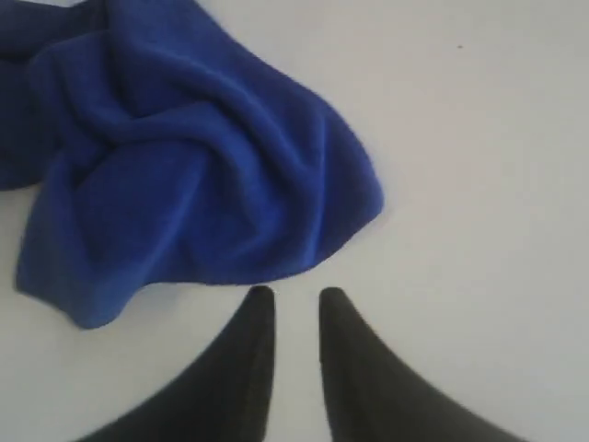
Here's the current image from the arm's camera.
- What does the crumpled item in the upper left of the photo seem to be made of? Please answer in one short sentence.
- It seems to be made of soft fabric.
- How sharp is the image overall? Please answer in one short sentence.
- The image is somewhat blurry and lacks fine detail.
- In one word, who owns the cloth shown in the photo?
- Unknown
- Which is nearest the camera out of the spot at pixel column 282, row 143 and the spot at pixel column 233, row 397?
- the spot at pixel column 233, row 397
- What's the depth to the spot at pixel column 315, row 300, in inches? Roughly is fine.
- That's 10 inches.
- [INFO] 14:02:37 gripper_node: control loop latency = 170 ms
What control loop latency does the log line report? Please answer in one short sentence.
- The log line reports a control loop latency of 170 ms.
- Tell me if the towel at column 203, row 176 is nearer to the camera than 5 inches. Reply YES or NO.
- NO
